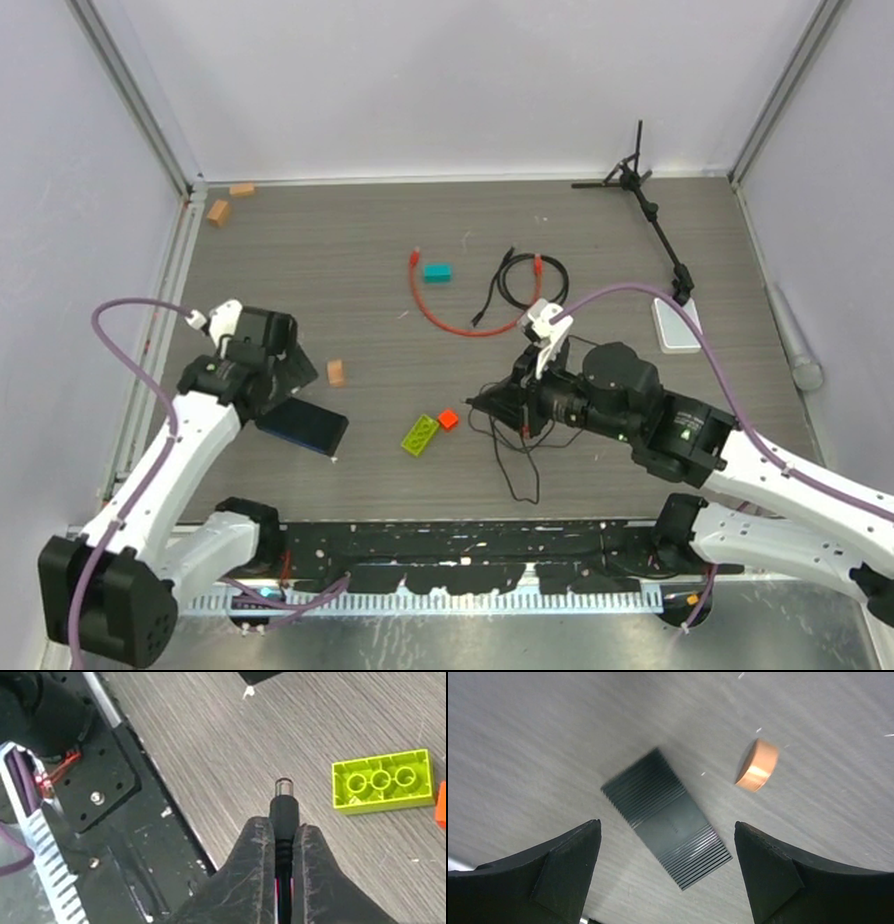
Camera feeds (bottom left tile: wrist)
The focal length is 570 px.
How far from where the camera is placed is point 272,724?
1.412 feet

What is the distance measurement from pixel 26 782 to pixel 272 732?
0.244 meters

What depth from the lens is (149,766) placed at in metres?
0.481

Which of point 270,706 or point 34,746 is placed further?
point 34,746

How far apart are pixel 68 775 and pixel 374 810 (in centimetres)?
27.0

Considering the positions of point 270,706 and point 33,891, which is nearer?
point 270,706

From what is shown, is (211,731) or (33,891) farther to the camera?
(33,891)

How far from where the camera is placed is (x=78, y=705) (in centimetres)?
49.4

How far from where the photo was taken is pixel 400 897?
0.347 m

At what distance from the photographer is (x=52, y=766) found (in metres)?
0.509

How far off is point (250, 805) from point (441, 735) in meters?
0.145

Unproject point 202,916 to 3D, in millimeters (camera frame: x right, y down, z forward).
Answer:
(-3, 18, 86)

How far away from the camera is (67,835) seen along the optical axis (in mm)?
489

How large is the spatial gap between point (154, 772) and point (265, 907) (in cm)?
39.4

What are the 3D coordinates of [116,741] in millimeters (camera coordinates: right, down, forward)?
(-87, -48, 490)

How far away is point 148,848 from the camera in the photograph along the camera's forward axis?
0.451 metres

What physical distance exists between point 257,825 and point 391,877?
0.241 metres

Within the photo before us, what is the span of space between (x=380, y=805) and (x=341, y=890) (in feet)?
0.899

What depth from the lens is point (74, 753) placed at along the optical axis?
1.638 ft

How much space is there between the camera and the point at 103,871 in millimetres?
461

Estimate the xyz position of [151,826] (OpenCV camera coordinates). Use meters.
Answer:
(-0.054, 0.022, 0.456)
